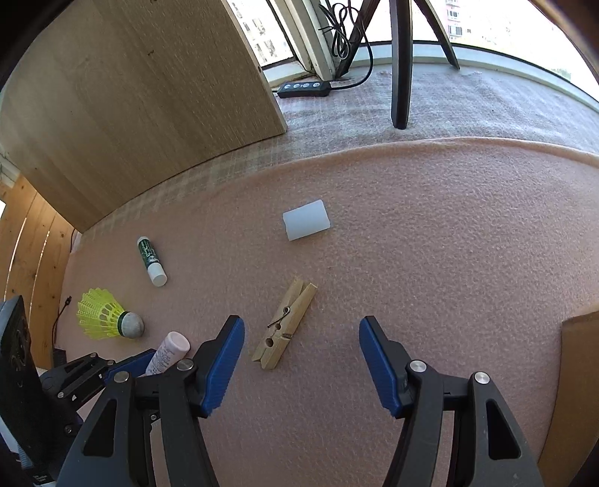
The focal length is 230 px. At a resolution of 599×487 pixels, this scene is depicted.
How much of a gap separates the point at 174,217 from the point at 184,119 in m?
0.108

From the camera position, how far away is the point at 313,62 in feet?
0.703

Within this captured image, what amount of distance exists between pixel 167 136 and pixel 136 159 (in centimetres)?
6.9

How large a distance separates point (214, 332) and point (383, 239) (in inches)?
5.32

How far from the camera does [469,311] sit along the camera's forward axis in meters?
0.107

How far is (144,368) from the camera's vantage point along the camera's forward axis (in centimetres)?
14.7

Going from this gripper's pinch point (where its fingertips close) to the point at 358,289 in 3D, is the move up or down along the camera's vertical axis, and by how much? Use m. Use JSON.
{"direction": "up", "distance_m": 0.019}

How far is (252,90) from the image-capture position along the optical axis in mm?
168

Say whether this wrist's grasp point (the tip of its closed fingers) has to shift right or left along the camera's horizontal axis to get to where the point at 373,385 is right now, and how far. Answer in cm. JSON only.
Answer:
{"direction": "right", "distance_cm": 4.0}

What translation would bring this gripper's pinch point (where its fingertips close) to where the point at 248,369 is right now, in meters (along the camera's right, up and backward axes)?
(-0.036, -0.037, -0.010)

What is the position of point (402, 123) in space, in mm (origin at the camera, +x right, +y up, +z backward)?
(90, 121, -165)

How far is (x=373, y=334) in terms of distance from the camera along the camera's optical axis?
0.095 meters

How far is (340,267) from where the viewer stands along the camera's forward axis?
14.3 cm

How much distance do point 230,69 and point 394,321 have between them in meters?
0.237

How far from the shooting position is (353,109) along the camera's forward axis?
196 mm

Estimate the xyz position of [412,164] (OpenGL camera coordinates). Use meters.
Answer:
(0.085, 0.073, -0.151)

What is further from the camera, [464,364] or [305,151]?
[305,151]

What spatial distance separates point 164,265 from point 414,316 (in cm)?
21.8

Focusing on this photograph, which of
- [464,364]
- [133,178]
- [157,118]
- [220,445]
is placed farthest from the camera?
[133,178]

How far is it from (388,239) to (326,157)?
0.275ft

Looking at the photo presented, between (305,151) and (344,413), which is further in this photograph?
(305,151)

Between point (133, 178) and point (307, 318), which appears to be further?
point (133, 178)

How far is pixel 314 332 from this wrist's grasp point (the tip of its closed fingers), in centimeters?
1.1

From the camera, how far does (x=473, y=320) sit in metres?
0.104

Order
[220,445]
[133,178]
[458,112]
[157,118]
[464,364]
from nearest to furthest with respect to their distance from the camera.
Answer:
[464,364] < [220,445] < [458,112] < [157,118] < [133,178]

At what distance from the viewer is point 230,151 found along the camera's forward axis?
0.757ft

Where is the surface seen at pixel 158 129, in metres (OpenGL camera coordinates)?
(-0.161, 0.147, -0.194)
